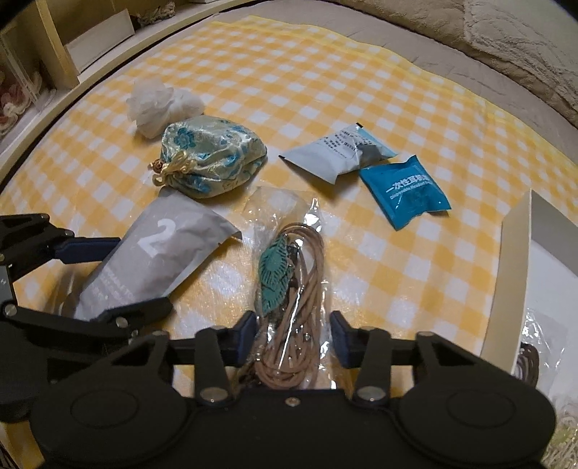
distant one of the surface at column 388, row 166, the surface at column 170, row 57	surface at column 170, row 57
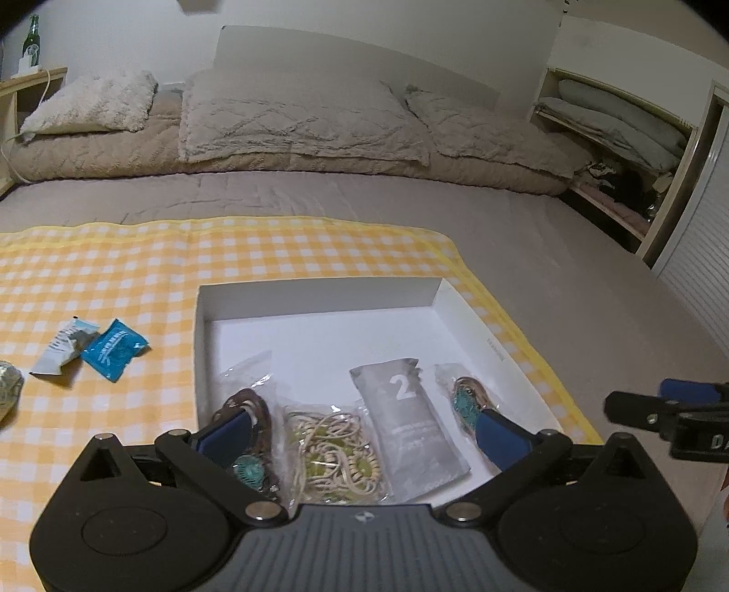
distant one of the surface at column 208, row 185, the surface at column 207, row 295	surface at column 208, row 185
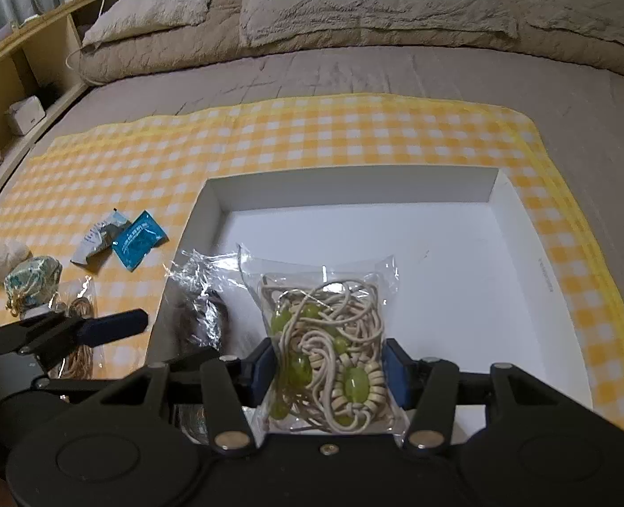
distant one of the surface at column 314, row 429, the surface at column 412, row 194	surface at column 412, row 194
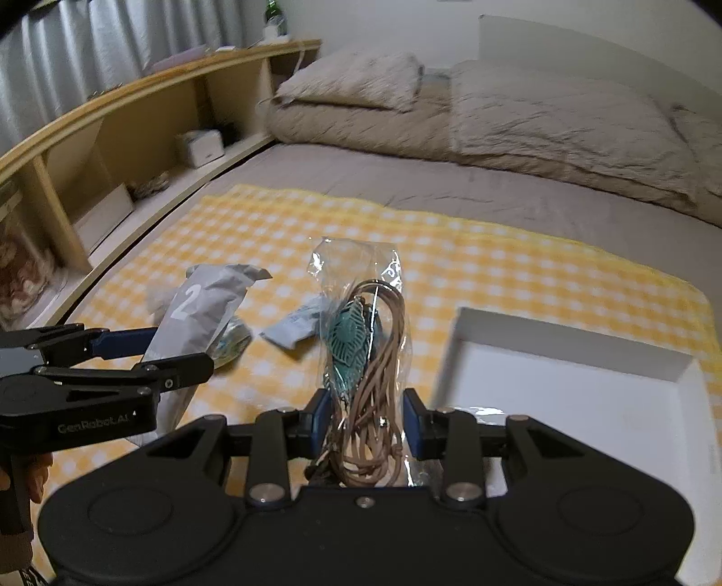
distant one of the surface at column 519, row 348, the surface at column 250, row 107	surface at column 250, row 107
